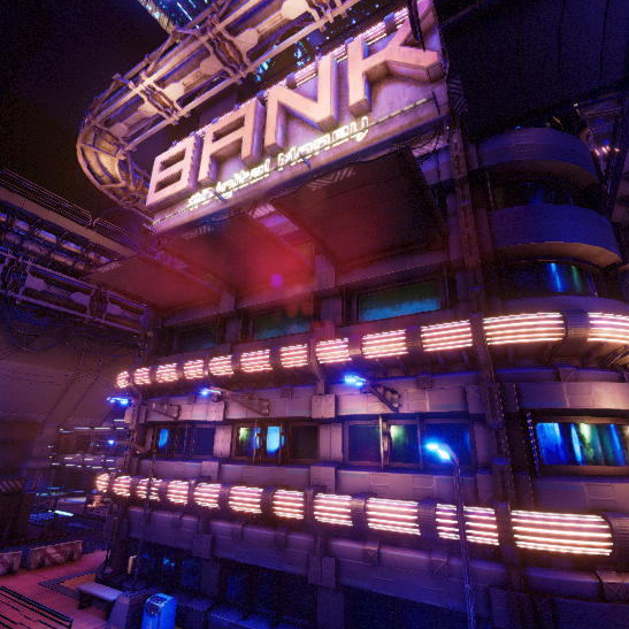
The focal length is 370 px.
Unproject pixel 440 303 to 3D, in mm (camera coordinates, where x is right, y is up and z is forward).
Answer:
(4115, 369, 11993)

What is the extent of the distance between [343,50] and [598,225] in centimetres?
1273

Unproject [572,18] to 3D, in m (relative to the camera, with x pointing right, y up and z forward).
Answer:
(6.09, 6.98, 8.80)

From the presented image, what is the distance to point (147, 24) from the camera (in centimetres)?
6595

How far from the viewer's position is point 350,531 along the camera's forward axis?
34.0 ft

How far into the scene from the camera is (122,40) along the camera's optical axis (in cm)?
6187

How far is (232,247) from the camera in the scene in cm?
1309

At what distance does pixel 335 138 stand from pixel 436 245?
629 centimetres

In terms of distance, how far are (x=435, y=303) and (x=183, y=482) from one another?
37.2 ft

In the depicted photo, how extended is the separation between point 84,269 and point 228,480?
19478 millimetres

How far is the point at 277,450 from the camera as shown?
45.0ft

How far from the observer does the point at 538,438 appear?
32.1ft

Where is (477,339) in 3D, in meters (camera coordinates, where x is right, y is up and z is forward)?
(4.35, -0.68, 9.83)

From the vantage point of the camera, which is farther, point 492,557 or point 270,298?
point 270,298

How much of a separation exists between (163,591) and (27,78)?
287 ft

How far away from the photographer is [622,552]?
7.49 m

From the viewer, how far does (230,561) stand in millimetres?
13105

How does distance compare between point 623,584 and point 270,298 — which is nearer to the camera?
point 623,584

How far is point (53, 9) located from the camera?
56.1 meters

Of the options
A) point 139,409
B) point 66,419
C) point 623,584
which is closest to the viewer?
point 623,584

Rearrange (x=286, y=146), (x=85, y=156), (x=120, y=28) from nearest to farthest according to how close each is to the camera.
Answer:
(x=286, y=146)
(x=85, y=156)
(x=120, y=28)

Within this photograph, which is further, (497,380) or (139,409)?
(139,409)

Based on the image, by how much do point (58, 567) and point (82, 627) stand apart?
8.26m
